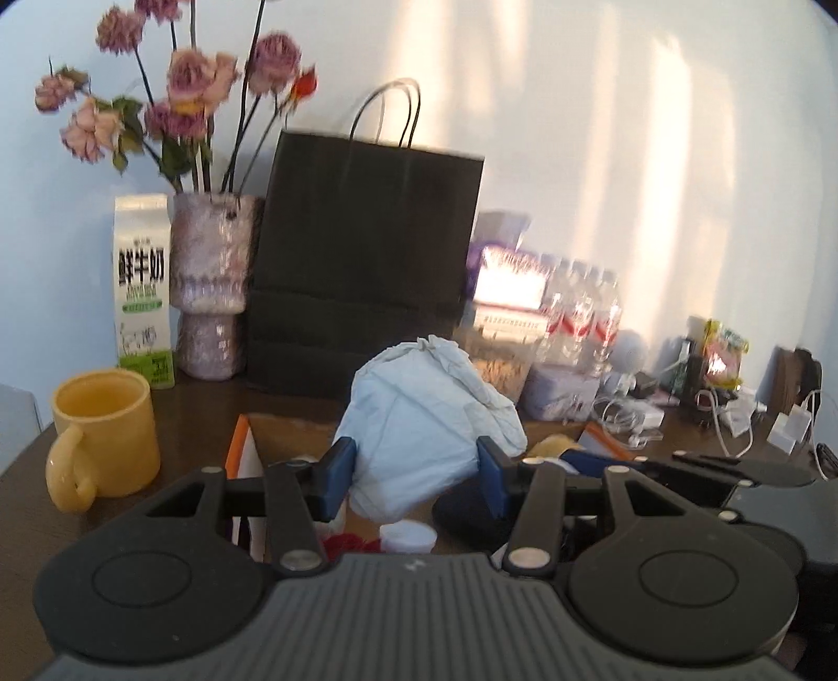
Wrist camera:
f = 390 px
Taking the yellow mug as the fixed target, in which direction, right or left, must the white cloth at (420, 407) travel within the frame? left
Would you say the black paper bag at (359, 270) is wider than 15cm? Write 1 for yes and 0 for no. 1
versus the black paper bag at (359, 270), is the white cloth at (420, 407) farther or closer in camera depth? closer
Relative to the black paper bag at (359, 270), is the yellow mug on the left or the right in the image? left
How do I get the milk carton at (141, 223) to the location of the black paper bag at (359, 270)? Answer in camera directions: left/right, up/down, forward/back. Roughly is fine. right 25cm, down 5cm, forward 11cm
